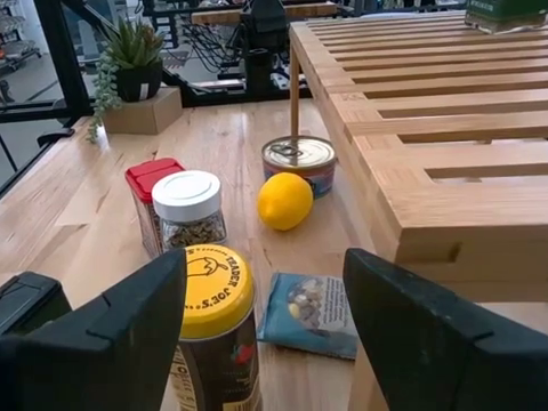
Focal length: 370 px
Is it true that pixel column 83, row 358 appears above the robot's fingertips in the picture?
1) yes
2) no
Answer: 2
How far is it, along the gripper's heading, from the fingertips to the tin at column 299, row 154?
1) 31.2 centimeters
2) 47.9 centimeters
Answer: 1
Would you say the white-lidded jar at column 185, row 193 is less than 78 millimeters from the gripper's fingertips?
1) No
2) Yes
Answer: 1
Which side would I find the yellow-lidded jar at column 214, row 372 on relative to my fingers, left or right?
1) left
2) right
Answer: 1
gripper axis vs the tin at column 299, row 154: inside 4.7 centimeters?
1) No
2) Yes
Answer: 1
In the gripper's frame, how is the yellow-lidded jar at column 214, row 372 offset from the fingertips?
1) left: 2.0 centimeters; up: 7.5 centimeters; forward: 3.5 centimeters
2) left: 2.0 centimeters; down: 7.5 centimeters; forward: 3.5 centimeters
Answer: 2
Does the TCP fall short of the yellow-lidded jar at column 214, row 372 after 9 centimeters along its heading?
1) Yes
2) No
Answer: 2
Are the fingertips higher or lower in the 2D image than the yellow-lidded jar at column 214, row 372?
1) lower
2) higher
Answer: 2
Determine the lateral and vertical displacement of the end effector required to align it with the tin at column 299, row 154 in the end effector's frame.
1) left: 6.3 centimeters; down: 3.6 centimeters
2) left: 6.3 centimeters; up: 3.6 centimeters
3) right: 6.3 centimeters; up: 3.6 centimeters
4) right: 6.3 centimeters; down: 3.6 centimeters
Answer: 4
